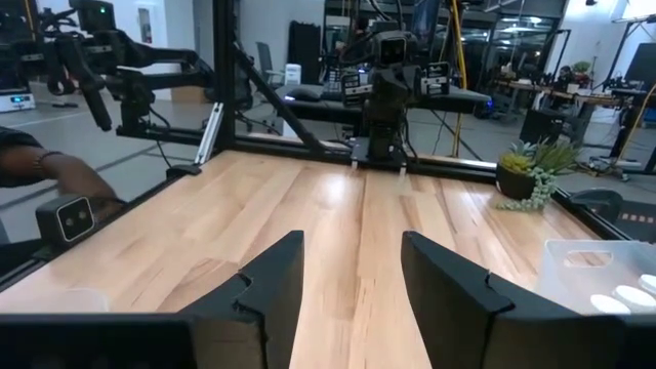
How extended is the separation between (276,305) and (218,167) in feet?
2.138

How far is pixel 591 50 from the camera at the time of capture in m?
4.101

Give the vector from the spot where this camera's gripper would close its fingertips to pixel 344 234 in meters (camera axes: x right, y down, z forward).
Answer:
(0.016, 0.048, 0.366)

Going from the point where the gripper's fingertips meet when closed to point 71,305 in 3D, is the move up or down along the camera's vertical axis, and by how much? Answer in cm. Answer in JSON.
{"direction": "down", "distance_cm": 5.8}

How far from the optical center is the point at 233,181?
0.613m

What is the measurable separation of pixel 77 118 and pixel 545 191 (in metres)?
4.709

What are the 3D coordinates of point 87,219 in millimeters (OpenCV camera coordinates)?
(-292, 39, 402)

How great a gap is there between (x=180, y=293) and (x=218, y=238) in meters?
0.110

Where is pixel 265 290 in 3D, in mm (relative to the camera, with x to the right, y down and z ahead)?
(-12, 20, 66)

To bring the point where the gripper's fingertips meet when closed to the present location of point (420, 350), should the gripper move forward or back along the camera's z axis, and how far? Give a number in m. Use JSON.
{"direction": "forward", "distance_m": 0.188}

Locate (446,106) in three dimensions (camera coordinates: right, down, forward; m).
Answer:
(0.435, -0.296, 1.200)

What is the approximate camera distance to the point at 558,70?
4150mm

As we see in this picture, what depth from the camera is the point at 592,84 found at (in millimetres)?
3933

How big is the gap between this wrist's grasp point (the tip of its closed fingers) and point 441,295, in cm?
3.6

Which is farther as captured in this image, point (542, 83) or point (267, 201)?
point (542, 83)

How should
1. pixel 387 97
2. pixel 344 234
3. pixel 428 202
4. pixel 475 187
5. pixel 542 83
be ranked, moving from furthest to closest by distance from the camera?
pixel 542 83
pixel 475 187
pixel 428 202
pixel 387 97
pixel 344 234

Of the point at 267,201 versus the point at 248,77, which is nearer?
the point at 267,201

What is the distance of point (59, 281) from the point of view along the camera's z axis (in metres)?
0.332

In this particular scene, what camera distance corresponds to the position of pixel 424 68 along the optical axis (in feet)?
1.838

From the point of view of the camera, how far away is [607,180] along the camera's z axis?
3.332 metres

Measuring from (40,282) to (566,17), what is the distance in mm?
5543

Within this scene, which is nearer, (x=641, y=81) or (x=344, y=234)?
(x=344, y=234)

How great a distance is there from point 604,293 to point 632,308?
0.051 meters

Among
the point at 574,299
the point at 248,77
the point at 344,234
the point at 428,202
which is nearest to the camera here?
the point at 574,299

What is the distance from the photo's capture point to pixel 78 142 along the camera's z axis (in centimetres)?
306.2

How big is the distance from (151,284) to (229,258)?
0.282 feet

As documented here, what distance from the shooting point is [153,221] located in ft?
1.494
